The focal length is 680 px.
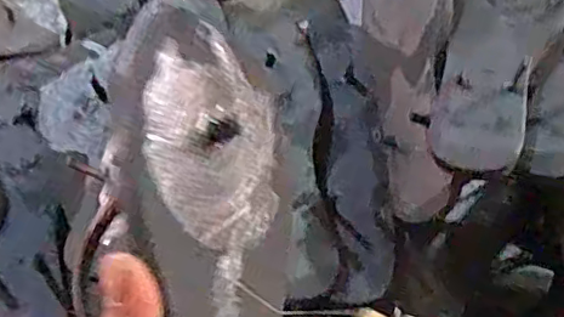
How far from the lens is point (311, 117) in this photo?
1.760ft

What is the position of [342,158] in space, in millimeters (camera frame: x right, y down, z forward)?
(50, 0, 544)

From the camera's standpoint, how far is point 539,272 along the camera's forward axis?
489mm

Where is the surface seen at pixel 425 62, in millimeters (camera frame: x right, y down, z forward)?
(111, -74, 519)

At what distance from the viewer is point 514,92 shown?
18.60 inches

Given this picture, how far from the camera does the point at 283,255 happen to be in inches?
19.21

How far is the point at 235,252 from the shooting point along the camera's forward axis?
0.975 ft

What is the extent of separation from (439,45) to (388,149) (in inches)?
3.51

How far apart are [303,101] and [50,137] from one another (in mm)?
210

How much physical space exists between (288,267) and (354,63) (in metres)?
0.19

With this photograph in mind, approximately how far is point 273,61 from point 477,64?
0.529ft

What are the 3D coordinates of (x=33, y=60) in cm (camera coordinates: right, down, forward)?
(-19.7, -7.8, 59.3)

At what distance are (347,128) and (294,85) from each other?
0.180ft

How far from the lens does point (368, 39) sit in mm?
565

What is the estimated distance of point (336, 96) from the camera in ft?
1.86

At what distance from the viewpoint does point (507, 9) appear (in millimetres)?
522

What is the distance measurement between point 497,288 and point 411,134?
0.14 meters

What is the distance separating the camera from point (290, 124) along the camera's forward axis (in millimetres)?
525
